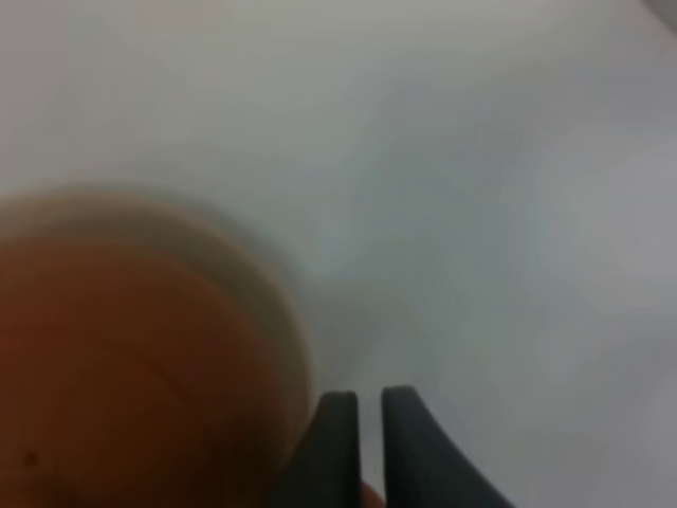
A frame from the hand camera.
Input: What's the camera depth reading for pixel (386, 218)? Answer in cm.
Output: roughly 17.9 centimeters
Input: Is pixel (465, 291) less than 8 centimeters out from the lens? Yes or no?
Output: no
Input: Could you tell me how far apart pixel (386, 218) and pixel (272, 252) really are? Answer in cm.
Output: roughly 3.3 centimeters
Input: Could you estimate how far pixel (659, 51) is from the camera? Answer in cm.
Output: roughly 20.1 centimeters
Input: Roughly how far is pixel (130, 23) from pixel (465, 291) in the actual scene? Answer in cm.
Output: roughly 11.5 centimeters
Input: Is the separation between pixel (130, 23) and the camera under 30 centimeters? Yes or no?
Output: yes
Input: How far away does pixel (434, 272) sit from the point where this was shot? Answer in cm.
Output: roughly 18.2 centimeters
